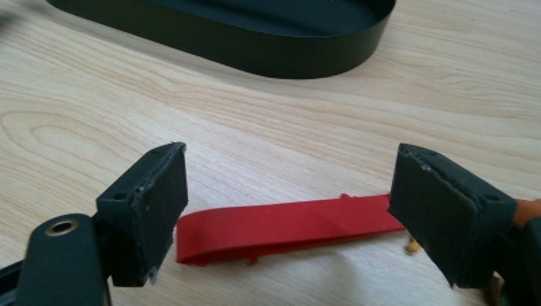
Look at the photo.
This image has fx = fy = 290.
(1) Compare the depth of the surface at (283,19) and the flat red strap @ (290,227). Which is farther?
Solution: the surface at (283,19)
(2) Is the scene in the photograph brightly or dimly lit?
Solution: Brightly lit
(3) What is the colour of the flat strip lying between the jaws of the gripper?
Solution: Red
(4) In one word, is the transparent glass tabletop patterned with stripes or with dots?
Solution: Neither; wood-grain
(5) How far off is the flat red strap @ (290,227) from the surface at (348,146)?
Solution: 6.5 cm
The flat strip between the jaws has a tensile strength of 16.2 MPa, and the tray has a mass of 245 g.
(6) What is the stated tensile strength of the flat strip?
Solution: 16.2 MPa
